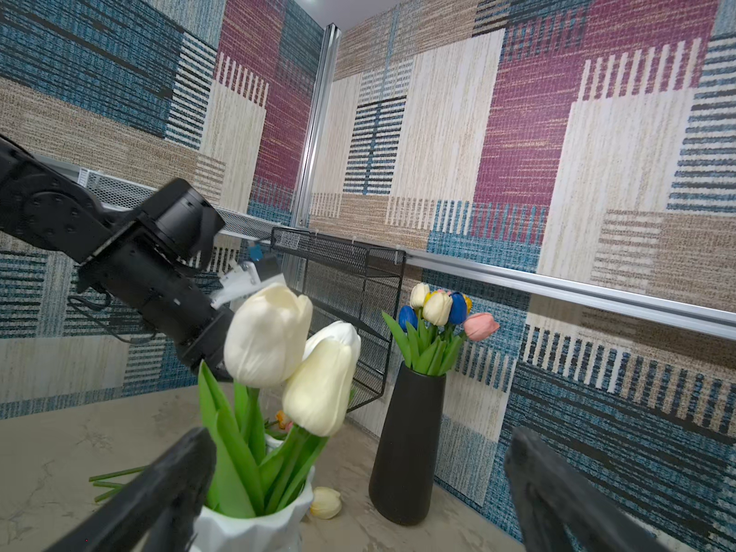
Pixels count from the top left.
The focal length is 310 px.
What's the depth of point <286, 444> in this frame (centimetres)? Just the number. 14.9
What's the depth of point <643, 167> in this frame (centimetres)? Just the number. 45.8
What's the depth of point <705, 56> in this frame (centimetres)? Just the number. 42.3
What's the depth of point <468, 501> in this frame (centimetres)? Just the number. 58.2
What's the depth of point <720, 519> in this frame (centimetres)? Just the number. 40.1
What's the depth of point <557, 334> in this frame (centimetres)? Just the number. 52.2
